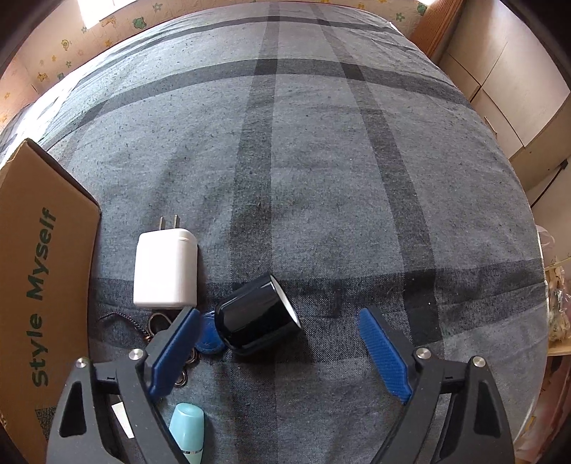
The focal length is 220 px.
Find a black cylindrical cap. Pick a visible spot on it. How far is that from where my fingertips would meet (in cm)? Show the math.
Where the fingertips would meet: at (283, 308), depth: about 12.9 cm
Black cylindrical cap: at (257, 314), depth: about 10.3 cm
Ahead = object depth - fingertip depth = 10.3 - 12.9 = -2.6 cm
Right of the fingertips: about -1.3 cm
Down from the fingertips: about -0.4 cm
Distance = sqrt(ahead^2 + right^2 + down^2) = sqrt((-2.6)^2 + (-1.3)^2 + (-0.4)^2) = 2.9 cm
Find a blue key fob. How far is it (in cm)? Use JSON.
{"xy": [209, 337], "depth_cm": 12.5}
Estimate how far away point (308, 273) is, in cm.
13.5
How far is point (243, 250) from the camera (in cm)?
14.1
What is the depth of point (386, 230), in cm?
14.3
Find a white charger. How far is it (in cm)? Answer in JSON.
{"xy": [166, 268], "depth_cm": 12.1}
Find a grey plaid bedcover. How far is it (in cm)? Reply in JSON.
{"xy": [321, 150], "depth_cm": 16.6}
